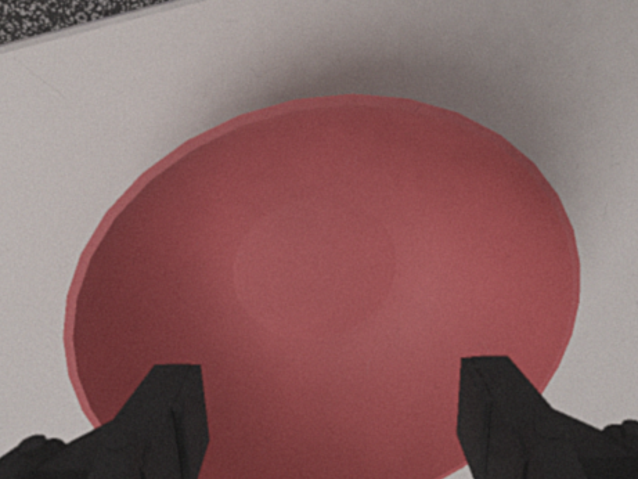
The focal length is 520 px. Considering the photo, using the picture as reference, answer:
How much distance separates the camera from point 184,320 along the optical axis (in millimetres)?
226

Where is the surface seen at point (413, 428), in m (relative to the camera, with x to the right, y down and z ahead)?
(0.045, 0.090, 0.245)

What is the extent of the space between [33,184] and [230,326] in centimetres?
10.1

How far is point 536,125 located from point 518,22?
0.145 ft

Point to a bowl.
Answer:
(325, 294)

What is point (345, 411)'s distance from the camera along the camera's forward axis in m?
0.25

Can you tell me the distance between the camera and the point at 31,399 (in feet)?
0.82

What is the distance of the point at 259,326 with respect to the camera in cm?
24.5

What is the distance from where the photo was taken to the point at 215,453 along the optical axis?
0.23 metres

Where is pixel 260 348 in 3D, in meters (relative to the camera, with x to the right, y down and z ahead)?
(-0.028, 0.053, 0.249)

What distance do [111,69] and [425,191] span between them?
0.423 ft

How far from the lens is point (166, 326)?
219mm

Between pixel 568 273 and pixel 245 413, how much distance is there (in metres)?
0.15

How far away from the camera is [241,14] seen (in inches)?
7.34

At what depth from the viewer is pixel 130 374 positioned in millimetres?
205
